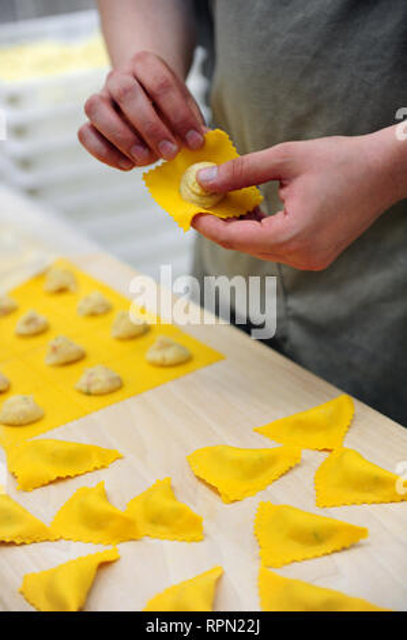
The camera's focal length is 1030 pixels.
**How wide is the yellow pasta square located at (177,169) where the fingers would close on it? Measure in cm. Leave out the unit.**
7.1

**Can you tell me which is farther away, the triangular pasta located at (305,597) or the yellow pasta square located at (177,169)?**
yellow pasta square

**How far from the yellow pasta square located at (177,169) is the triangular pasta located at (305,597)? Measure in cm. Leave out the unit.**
33.0

